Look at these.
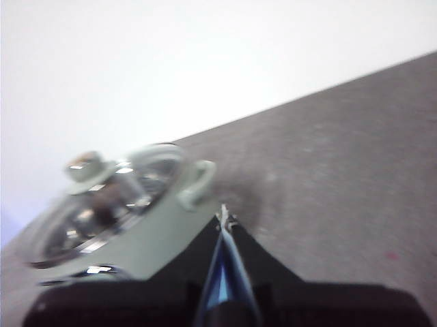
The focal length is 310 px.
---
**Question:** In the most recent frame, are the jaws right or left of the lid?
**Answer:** right

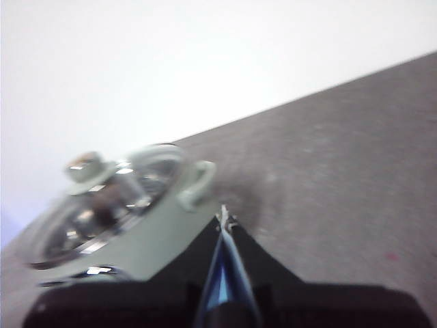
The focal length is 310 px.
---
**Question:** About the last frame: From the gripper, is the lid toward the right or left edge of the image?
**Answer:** left

